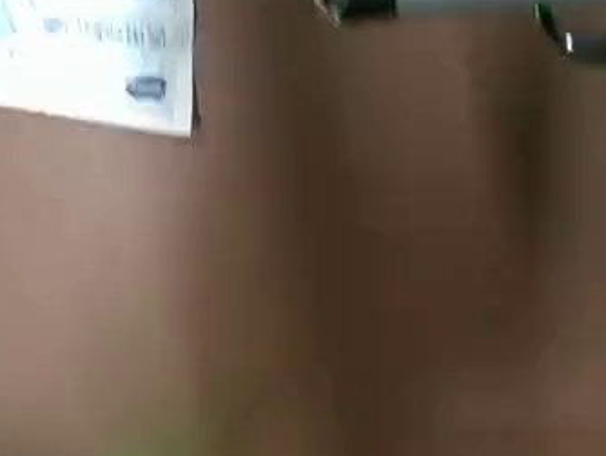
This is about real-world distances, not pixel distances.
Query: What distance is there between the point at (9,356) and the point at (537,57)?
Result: Close to 47.6 cm.
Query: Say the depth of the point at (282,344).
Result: Somewhere near 56.2 cm.
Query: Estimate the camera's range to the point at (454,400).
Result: It's roughly 56.1 cm from the lens.
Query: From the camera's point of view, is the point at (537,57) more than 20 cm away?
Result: yes
